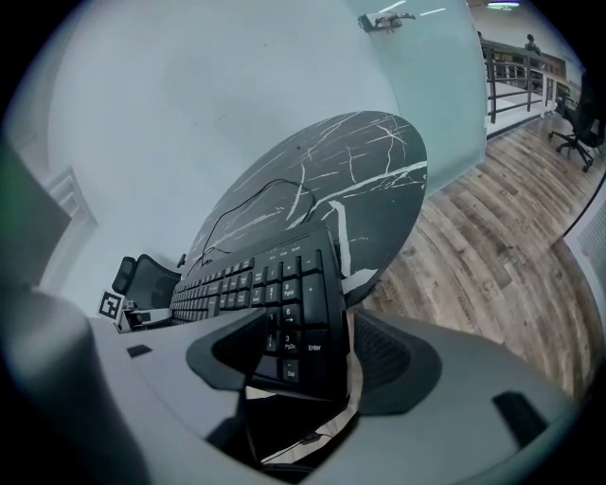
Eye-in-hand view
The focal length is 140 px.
| the surface at (391, 255) camera range (inches) | 4 |
| distance the surface at (338, 260) to the surface at (284, 349) (inches) | 3 |
| Euclidean distance the surface at (335, 305) to the surface at (391, 255) (inches) | 2 |
| point-to-point distance the surface at (264, 282)–the surface at (208, 152) (inches) | 33 |
| foreground pick, the surface at (335, 305) vs the surface at (264, 282) | surface at (335, 305) |
